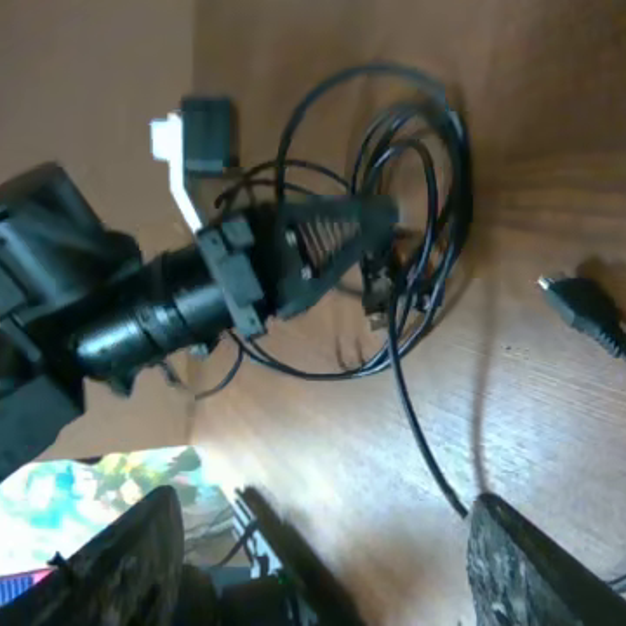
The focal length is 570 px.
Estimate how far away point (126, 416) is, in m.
0.979
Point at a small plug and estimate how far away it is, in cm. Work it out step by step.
Location: (574, 296)
Endpoints: (572, 326), (605, 293)
Size in the image = sqrt((605 - 572)^2 + (326 - 293)^2) = 47 px
Real size: about 2.2 cm
Distance = focal length * real size / size in the image = 570 * 2.2 / 47 = 26.7 cm
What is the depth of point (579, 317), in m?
0.252
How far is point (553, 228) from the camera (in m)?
0.282
